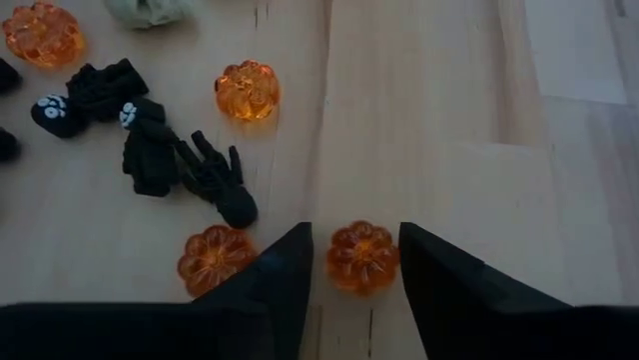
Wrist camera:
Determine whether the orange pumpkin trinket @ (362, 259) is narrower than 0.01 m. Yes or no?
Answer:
no
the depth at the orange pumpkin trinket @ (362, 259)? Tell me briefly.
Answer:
About 0.104 m from the camera.
